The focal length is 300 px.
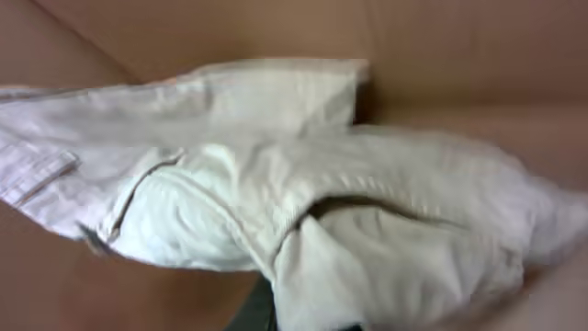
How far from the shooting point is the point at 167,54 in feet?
2.296

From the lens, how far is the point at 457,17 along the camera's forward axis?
0.391 meters

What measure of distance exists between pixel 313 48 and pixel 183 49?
31.4 centimetres

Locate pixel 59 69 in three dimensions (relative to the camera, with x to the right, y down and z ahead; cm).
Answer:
(-61.5, -25.2, 78.2)

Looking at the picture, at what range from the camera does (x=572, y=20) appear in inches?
13.76

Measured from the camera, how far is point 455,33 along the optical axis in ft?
1.351

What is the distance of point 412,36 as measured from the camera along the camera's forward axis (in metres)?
0.439

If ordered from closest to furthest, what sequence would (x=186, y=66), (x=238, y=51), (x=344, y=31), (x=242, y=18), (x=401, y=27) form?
(x=401, y=27) → (x=344, y=31) → (x=242, y=18) → (x=238, y=51) → (x=186, y=66)

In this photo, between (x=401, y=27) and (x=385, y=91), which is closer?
(x=401, y=27)

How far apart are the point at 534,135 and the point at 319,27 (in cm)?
38.8

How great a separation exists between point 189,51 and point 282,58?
23.1 cm

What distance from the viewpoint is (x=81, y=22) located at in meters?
0.713

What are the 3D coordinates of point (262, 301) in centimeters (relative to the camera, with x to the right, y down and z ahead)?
(-0.6, 3.0, 6.4)

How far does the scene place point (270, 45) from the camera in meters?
0.559

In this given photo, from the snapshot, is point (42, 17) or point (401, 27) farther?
point (42, 17)

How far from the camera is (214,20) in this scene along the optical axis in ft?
1.808

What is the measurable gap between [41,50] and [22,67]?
6.3 cm
